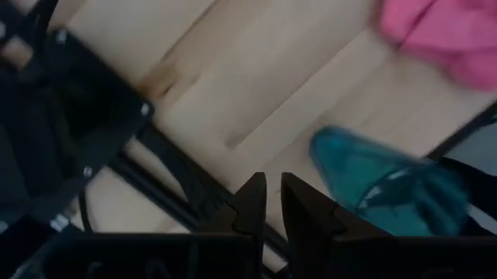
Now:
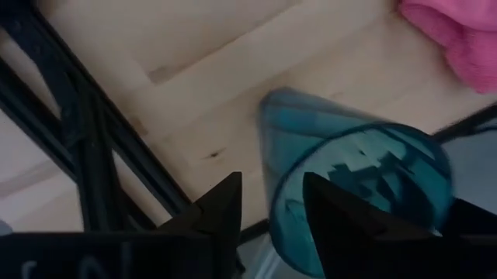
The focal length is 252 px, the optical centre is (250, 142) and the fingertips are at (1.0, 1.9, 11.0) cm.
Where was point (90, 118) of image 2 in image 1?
[202, 188]
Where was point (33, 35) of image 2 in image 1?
[157, 141]
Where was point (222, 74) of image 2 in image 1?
[278, 128]
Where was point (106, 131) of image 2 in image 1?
[212, 194]
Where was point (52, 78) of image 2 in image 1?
[172, 166]
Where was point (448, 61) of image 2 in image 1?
[451, 76]
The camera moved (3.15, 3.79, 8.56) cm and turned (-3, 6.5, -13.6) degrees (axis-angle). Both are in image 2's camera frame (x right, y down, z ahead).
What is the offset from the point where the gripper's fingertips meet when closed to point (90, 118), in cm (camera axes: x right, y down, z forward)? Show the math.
Match in image 1: (202, 188)
Lens distortion: small
Corrected for the turn = (202, 188) rotated by (3, -6.5, 13.6) degrees = (164, 160)
Disparity in x = 164 − 90 = 74 px
Pixels from centre = 164 − 250 = -86 px
Depth = (focal length × move right − pixels from centre × move ahead) / disparity = (252 × 3.15 − (-86) × 8.56) / 74 = (793.8 − (-736.16)) / 74 = 1529.96 / 74 = 20.7 cm
Right of the camera ≈ -13.3 cm
Down from the camera ≈ -1.9 cm
From the fingertips = (right, down, depth) − fingertips = (-13.3, -1.9, 20.7) − (1.0, 1.9, 11.0) = (-14.3, -3.8, 9.7) cm
Between the fingers? no
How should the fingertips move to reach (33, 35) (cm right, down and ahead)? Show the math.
Match in image 1: (157, 141)
Lens distortion: small
Corrected for the turn = (157, 141) rotated by (3, -6.5, 13.6) degrees = (127, 101)
Disparity in x = 127 − 33 = 94 px
Pixels from centre = 127 − 250 = -123 px
Depth = (focal length × move right − pixels from centre × move ahead) / disparity = (252 × 3.15 − (-123) × 8.56) / 94 = (793.8 − (-1052.88)) / 94 = 1846.68 / 94 = 19.6 cm
Right of the camera ≈ -17.1 cm
Down from the camera ≈ -8.4 cm
From the fingertips = (right, down, depth) − fingertips = (-17.1, -8.4, 19.6) − (1.0, 1.9, 11.0) = (-18.1, -10.3, 8.6) cm
Between the fingers? no
